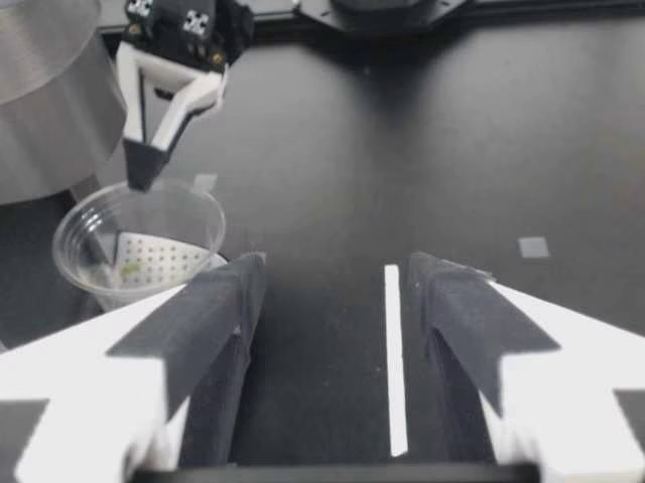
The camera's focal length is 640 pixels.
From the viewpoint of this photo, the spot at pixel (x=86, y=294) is 0.441 metres away.
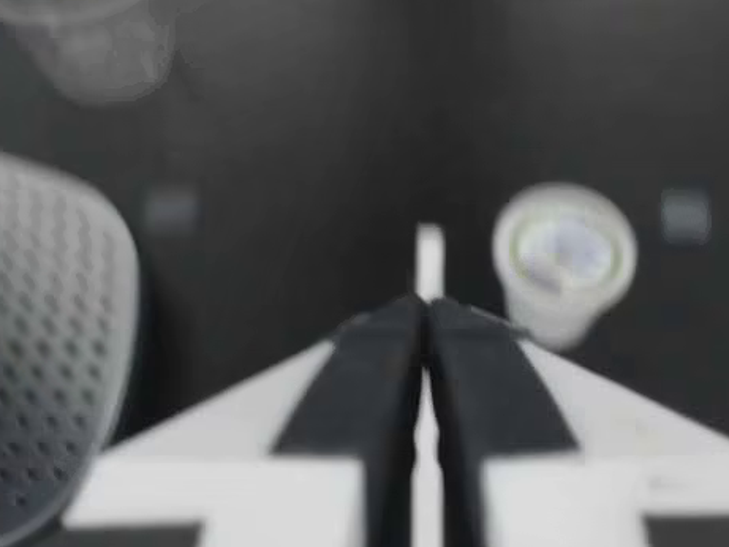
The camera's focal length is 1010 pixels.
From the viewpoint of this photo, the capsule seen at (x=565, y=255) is 0.359 metres away.
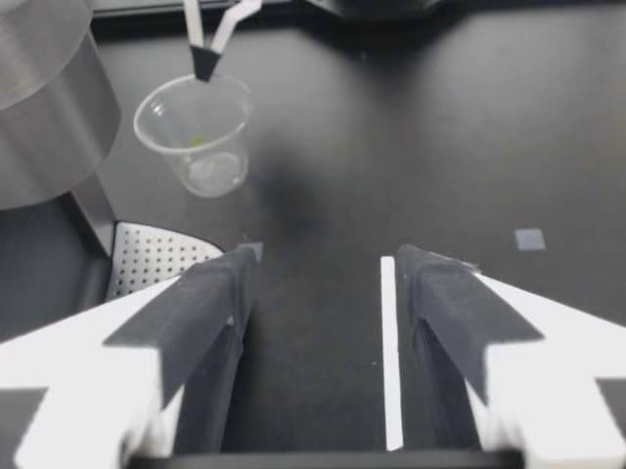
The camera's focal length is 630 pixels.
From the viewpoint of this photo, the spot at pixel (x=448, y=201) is 0.489 metres away.
